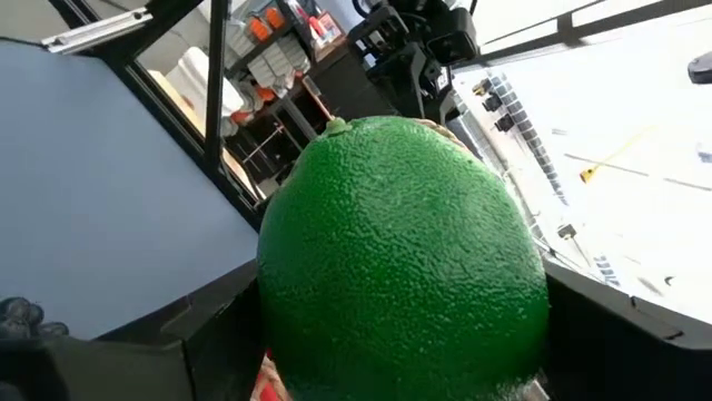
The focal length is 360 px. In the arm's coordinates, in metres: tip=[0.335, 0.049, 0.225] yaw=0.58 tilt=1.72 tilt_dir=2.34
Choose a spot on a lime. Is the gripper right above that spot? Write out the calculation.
Lime: pixel (406, 262)
Spot straight below the gripper: below the image
Error right in the image ~ -0.011 m
Error up in the image ~ -0.043 m (as if seen from straight overhead; perspective puts the point's pixel above the landing spot)
Image right, in the arm's axes = (cos(yaw), sin(yaw)) = (cos(0.58), sin(0.58)) = (0.836, 0.548)
Image up, in the arm's axes = (-sin(yaw), cos(yaw)) = (-0.548, 0.836)
Move = error right * image right + error up * image up = -0.011 * (0.836, 0.548) + (-0.043) * (-0.548, 0.836) = (0.014, -0.042) m
Goal = tip + move = (0.335, 0.049) + (0.014, -0.042) = (0.349, 0.007) m
Distance to move = sqrt(0.014**2 + (-0.042)**2) = 0.044 m
Lined up (within 0.02 m)? 0.044 >= 0.02, so no
